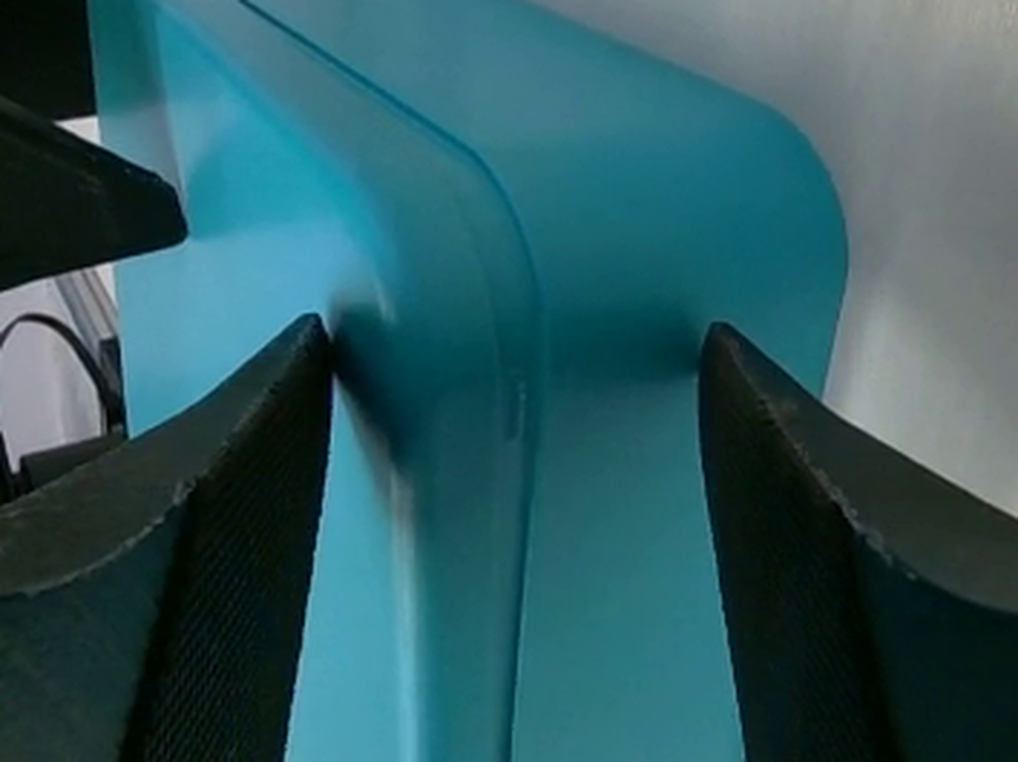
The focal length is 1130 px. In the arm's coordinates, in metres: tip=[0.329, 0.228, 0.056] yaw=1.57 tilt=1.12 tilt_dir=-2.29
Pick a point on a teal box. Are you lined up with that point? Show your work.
Teal box: pixel (519, 208)
Where the gripper would land if lowered vertically: (518, 356)
Offset right in the image ≈ 0.006 m
Offset up in the image ≈ 0.022 m
Image right, in the arm's axes = (cos(yaw), sin(yaw)) = (cos(1.57), sin(1.57)) = (0.001, 1.000)
Image up, in the arm's axes = (-sin(yaw), cos(yaw)) = (-1.000, 0.001)
Move = offset right × image right + offset up × image up = 0.006 × (0.001, 1.000) + 0.022 × (-1.000, 0.001) = (-0.022, 0.006) m
Target = tip + move = (0.329, 0.228) + (-0.022, 0.006) = (0.307, 0.234) m
Length of the move = √((-0.022)² + 0.006²) = 0.023 m
Lined up (within 0.02 m)? 0.023 ≥ 0.02, so no
